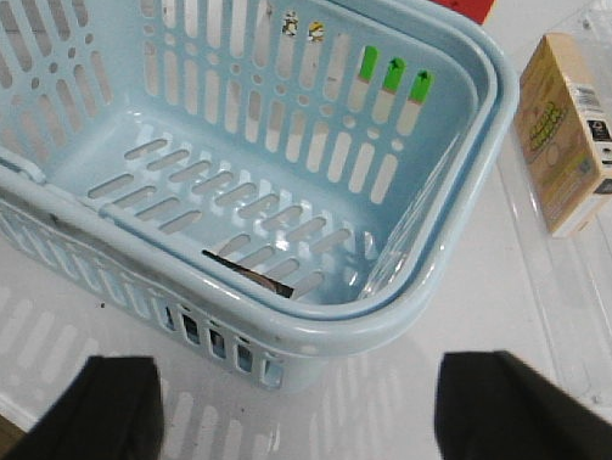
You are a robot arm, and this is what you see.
Q: Find the distance between the spot at pixel <145, 174> and the camera.
Options: 75 cm | 49 cm
A: 49 cm
Q: i need the depth for the spot at pixel <156, 392>
Options: 11 cm | 24 cm
A: 11 cm
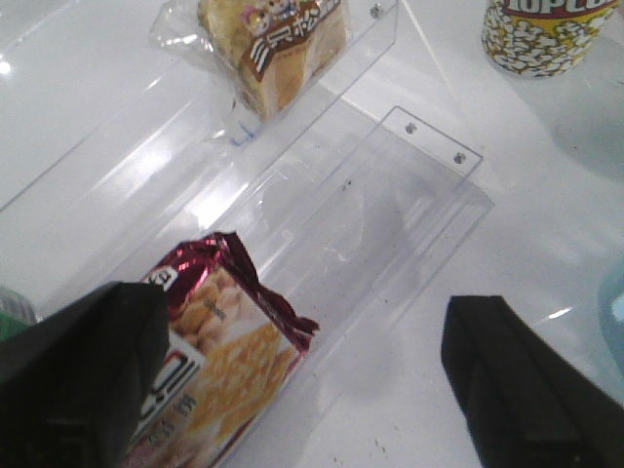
Q: Find the distance between the spot at pixel <89, 168> and the camera.
Options: 42 cm | 25 cm
A: 42 cm
Q: i need the depth for the spot at pixel <21, 56>
Options: 26 cm | 49 cm
A: 49 cm
